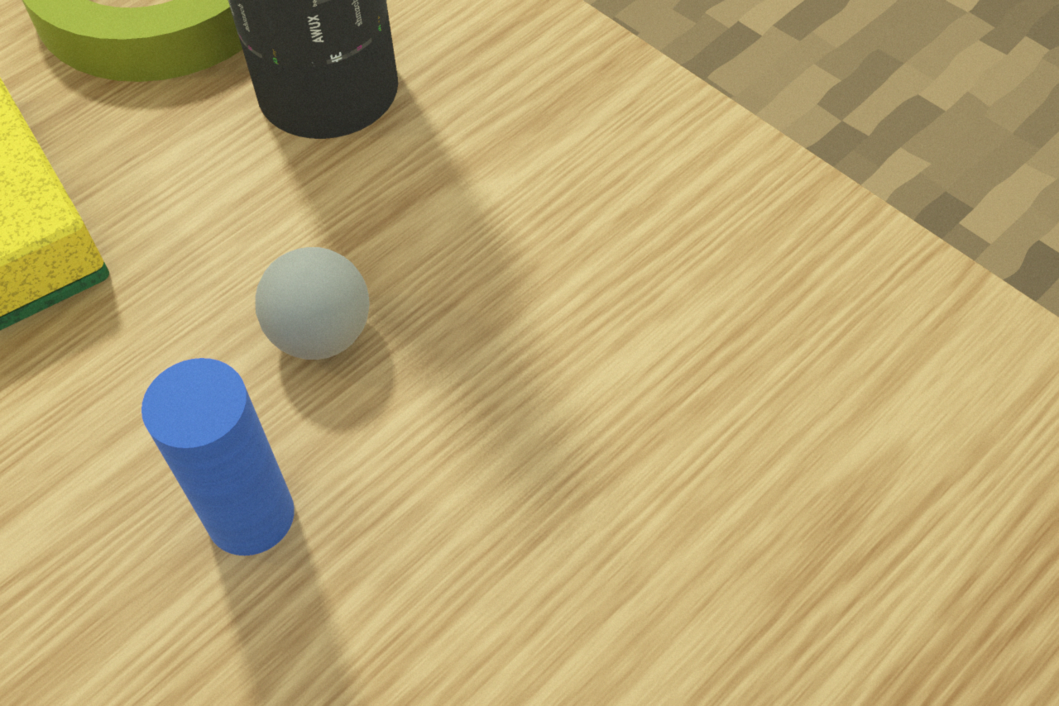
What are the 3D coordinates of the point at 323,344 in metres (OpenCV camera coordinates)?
(-0.071, -0.003, 0.415)

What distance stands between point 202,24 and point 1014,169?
1.34 meters

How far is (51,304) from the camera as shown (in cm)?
45.1

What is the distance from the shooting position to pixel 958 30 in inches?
68.29

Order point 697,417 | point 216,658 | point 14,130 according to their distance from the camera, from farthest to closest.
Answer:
point 14,130 > point 697,417 > point 216,658

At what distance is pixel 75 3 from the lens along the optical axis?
507 millimetres

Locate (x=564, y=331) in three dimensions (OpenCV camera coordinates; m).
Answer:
(0.013, -0.008, 0.443)

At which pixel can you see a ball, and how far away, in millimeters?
(312, 302), 408 millimeters

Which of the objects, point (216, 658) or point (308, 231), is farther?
point (308, 231)

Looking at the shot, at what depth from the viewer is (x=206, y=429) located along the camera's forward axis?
0.34m

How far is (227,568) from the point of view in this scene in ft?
1.30

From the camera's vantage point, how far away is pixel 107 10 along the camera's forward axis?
0.51 m

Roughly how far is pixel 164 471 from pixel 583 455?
144 mm

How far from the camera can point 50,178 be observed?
0.44m

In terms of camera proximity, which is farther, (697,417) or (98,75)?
(98,75)

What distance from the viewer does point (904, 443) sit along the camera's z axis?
0.41 m

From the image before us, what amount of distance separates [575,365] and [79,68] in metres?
0.26

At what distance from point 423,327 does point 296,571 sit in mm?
102
